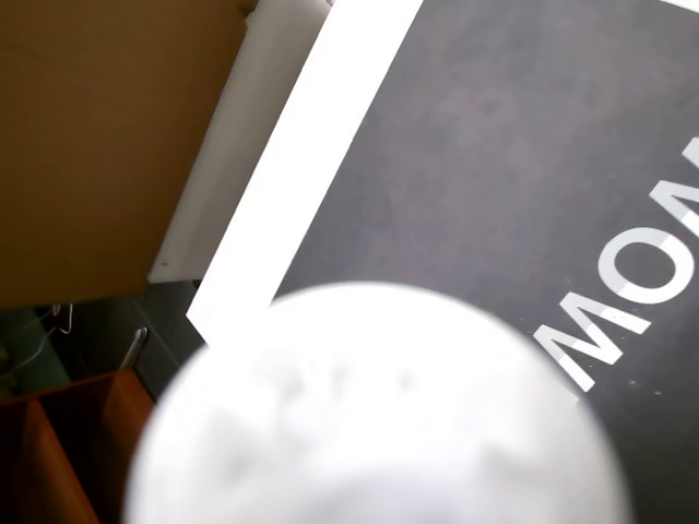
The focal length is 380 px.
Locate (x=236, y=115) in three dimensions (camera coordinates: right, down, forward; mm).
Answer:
(-112, -154, 384)

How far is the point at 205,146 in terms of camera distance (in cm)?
38.6

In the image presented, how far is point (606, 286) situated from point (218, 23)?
1.187ft

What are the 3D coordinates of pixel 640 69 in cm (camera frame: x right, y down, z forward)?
(14.8, -10.0, 19.0)

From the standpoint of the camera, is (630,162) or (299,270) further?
(299,270)

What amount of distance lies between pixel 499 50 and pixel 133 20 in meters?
0.267

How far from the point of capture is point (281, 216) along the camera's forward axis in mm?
320

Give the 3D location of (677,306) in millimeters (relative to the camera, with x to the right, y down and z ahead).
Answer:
(164, 19, 187)

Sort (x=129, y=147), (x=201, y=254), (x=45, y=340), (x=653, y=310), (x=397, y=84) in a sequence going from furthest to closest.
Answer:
(x=45, y=340) → (x=201, y=254) → (x=129, y=147) → (x=397, y=84) → (x=653, y=310)

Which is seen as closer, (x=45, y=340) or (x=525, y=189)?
(x=525, y=189)

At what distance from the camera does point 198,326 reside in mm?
388

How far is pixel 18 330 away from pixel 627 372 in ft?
6.261

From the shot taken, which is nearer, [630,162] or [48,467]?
[630,162]

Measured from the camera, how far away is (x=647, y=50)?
187 millimetres

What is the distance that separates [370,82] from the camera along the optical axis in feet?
0.882

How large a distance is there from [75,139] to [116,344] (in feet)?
4.631

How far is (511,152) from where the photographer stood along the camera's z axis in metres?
0.224

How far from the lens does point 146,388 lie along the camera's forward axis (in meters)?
1.381

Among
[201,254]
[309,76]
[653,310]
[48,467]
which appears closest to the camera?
[653,310]

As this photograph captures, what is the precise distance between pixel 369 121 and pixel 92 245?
0.288 m

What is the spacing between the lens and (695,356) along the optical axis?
0.184 meters

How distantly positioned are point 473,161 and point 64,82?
29.8 cm

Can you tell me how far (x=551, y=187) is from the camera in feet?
0.703
